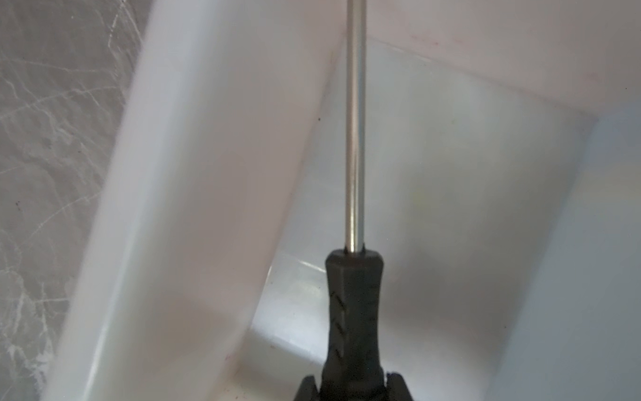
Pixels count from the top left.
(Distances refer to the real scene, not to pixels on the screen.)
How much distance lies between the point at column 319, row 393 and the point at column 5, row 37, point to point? 21 cm
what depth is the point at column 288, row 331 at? 14 cm
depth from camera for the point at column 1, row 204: 17 cm
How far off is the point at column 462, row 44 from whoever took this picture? 11 cm
